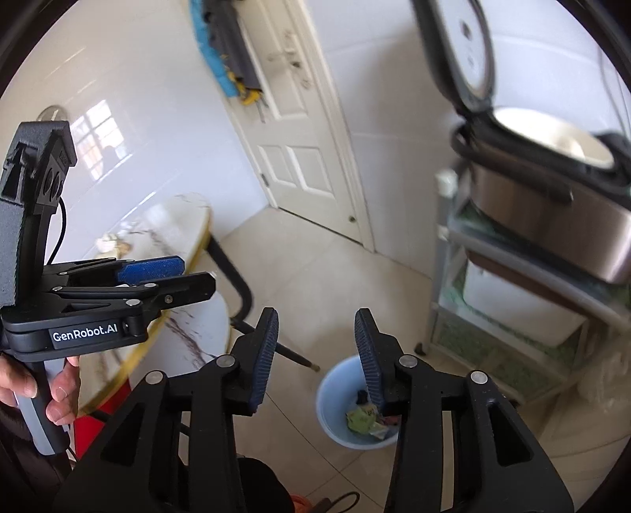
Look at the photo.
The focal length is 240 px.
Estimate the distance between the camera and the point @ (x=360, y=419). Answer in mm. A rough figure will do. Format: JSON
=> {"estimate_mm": 592}
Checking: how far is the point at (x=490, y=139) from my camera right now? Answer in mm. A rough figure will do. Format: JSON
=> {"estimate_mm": 233}
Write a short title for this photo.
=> Gripper above a tiled floor
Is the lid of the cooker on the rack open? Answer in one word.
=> Yes
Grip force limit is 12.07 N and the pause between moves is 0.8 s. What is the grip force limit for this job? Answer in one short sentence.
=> The grip force limit is 12.07 N.
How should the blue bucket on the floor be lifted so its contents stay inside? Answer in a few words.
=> Grip the rim, keep it upright.
